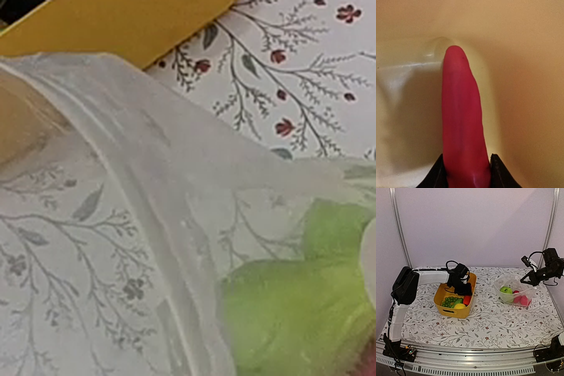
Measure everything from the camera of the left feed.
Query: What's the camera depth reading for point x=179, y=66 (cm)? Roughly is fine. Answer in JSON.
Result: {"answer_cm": 40}
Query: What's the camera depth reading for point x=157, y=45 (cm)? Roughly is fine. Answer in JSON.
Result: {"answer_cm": 38}
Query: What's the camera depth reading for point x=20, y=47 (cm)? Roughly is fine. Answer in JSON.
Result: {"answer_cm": 31}
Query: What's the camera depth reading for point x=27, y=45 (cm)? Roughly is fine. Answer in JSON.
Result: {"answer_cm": 31}
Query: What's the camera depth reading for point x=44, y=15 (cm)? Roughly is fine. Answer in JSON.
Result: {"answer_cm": 30}
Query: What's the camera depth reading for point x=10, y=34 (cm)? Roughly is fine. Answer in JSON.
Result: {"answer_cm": 29}
